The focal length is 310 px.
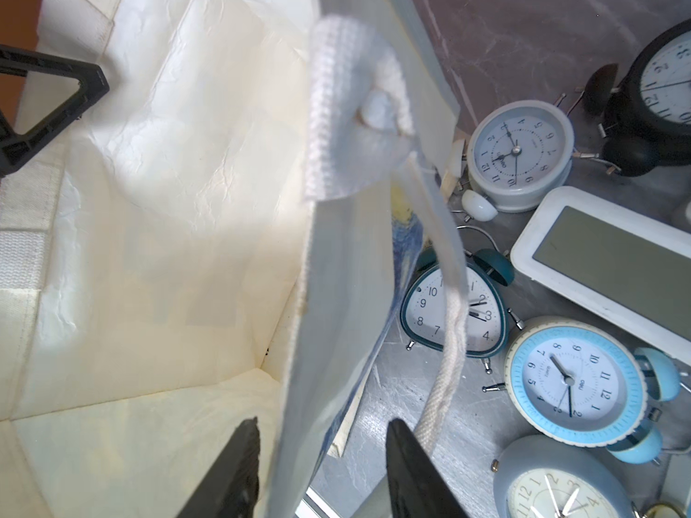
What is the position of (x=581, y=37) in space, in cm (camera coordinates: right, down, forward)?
(21.7, -19.1, 30.6)

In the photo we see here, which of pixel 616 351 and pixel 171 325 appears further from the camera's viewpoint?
pixel 171 325

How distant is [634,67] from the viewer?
24.9cm

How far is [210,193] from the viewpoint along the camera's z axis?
0.283 m

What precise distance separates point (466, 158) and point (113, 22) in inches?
11.12

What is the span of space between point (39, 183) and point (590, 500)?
42.9 centimetres

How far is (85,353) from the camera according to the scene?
0.748 ft

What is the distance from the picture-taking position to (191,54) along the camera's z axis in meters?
0.215

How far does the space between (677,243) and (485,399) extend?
18.0 centimetres

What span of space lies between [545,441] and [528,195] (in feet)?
0.609

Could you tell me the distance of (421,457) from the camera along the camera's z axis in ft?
0.254

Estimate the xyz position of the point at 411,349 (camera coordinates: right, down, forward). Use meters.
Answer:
(0.069, 0.089, 0.337)

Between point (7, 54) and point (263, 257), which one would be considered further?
point (263, 257)

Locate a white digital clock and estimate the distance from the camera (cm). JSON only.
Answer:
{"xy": [639, 271], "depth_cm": 23.5}

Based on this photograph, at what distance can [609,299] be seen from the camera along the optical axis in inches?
9.42

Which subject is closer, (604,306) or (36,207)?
(36,207)

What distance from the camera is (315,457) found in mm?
101

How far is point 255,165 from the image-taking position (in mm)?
297
